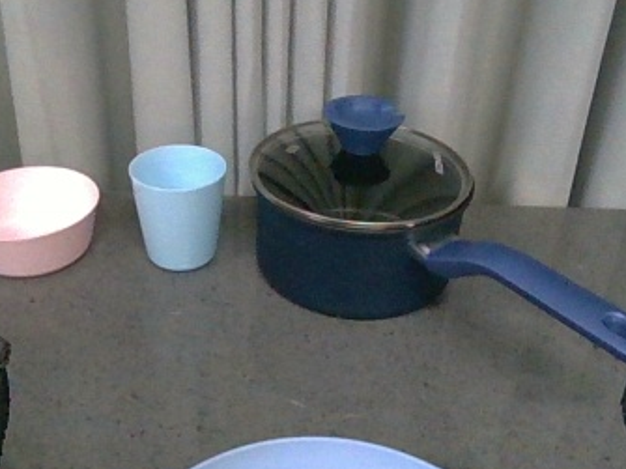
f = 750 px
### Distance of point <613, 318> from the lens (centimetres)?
Approx. 41.2 cm.

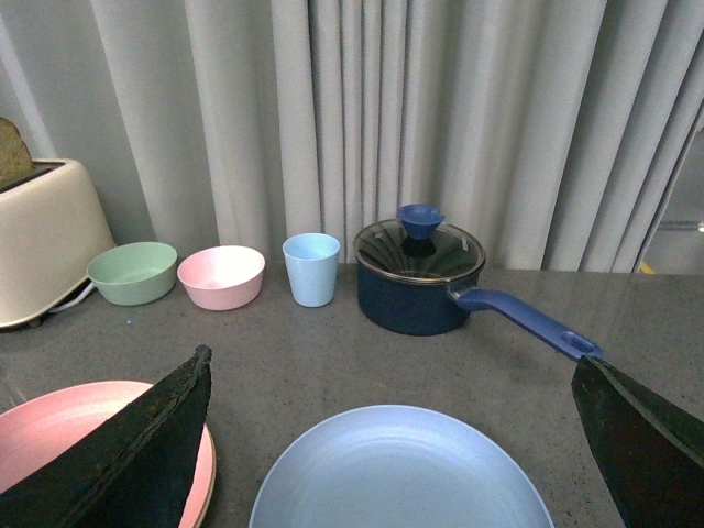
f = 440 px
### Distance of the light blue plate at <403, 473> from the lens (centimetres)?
Approx. 37.6 cm.

